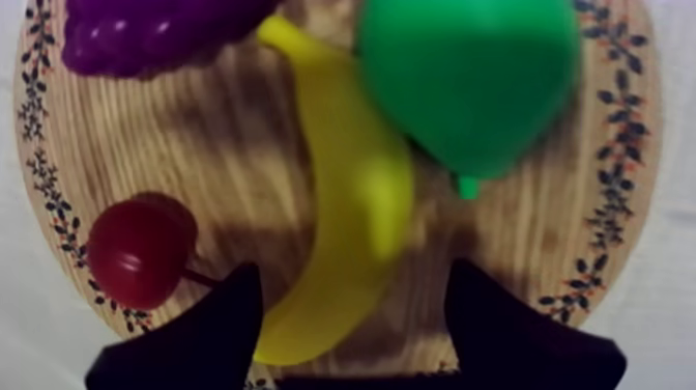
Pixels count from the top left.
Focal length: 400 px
- How far away does the pear at (467, 74) sit from the point where this was shot (meters)? No need to be exact. Answer in JSON.
- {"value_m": 0.10}
- Give me the depth of the small red fruit at (139, 250). Measure in meters. No need to be exact. Answer in JSON.
- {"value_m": 0.15}
- Could you work out the distance between the small red fruit at (139, 250) and the point at (233, 207) (meters)? No need to be exact. Answer in JSON.
- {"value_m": 0.05}
- Report the depth value at the grapes at (146, 31). Measure in meters. No need to be exact. Answer in JSON.
- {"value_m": 0.11}
- In terms of distance from the camera, does the point at (233, 207) exceed the banana at (342, 198)? Answer in JSON.
- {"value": true}
- I want to know how far the point at (179, 130) is from the grapes at (146, 31). Measure in meters. No need to be exact. Answer in JSON.
- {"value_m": 0.06}
- Is the point at (179, 130) more distant from the camera than 0.084 meters? Answer in JSON.
- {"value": true}
